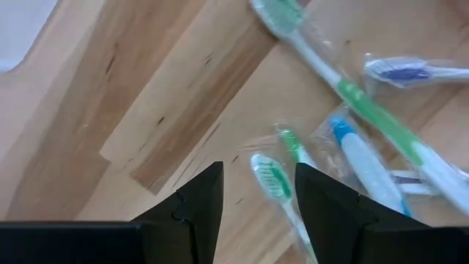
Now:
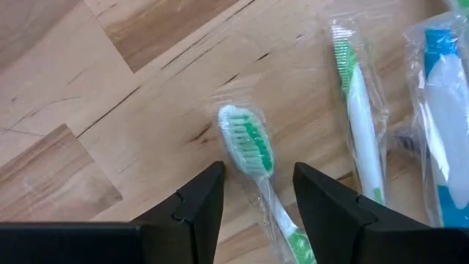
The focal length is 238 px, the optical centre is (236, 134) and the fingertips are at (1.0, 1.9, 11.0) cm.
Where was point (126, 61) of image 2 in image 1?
[149, 188]
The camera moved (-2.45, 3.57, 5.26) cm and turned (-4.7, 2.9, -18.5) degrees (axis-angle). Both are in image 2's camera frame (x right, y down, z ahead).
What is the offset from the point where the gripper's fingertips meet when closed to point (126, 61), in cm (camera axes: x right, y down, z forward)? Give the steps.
Same point in image 1: (149, 188)
Lens distortion: small
Corrected for the turn = (149, 188) rotated by (4.7, -2.9, 18.5) degrees = (126, 137)
Disparity in y = 137 − 61 = 76 px
Pixels from centre = 137 − 134 = 3 px
Depth = (focal length × move down − pixels from centre × move ahead) / disparity = (238 × 3.57 − 3 × 5.26) / 76 = (849.66 − 15.78) / 76 = 833.88 / 76 = 11.0 cm
Right of the camera = (x − centre x) × depth / focal length = (126 − 236) × 11.0 / 238 = -5.1 cm
Down from the camera = (y − centre y) × depth / focal length = (61 − 134) × 11.0 / 238 = -3.4 cm
Offset = (right, down, depth) − fingertips = (-5.1, -3.4, 11.0) − (1.0, 1.9, 11.0) = (-6.1, -5.3, 0.0) cm
Would closing now pinch that exact spot? no
